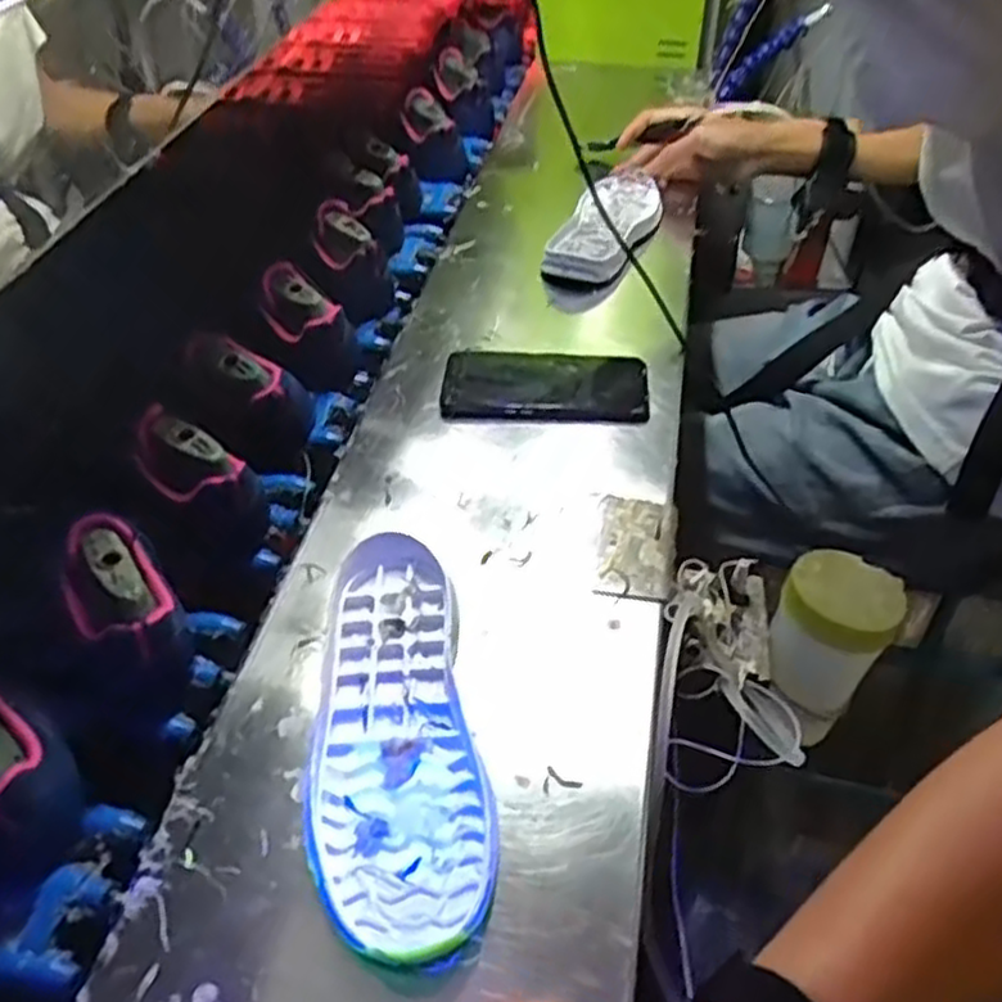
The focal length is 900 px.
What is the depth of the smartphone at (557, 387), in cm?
70.4
